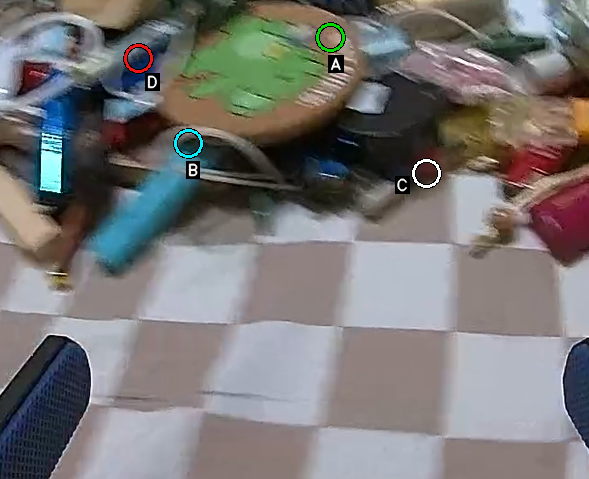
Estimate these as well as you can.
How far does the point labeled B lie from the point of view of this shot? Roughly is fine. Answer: 24 centimetres
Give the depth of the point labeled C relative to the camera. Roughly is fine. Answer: 23 centimetres
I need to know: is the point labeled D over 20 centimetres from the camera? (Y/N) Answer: Y
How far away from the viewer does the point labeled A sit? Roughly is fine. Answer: 25 centimetres
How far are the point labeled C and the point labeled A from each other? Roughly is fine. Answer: 8 centimetres
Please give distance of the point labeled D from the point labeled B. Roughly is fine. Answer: 8 centimetres
